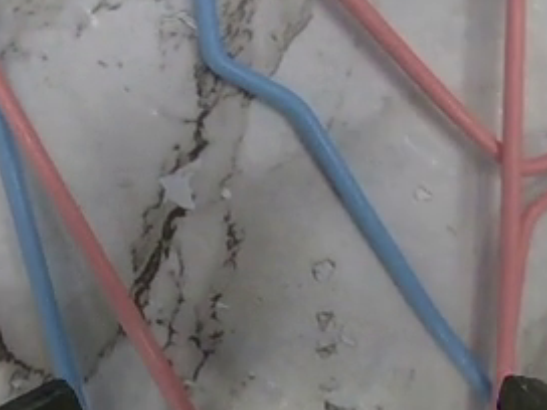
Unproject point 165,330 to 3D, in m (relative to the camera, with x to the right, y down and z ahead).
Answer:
(-0.024, 0.028, 0.178)

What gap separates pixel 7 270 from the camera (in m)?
0.172

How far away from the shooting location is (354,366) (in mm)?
185

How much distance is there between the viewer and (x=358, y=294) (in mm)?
183

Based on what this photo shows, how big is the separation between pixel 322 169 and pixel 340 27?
0.031 metres

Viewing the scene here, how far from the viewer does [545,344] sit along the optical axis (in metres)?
0.190

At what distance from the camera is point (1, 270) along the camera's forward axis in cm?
17.2

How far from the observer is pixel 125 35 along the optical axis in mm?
169

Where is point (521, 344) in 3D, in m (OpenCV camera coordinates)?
(0.062, 0.035, 0.190)

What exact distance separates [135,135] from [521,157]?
3.42 inches

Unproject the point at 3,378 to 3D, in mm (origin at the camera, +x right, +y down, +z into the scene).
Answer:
(-60, 38, 175)

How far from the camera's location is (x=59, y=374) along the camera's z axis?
0.576 feet

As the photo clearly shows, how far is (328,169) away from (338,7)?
0.113ft

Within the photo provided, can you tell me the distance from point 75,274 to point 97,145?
2.8 cm

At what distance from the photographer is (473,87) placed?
180 millimetres

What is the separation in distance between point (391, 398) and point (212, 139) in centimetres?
7.5

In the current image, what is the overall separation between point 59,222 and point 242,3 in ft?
0.198

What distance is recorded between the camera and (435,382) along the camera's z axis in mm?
188
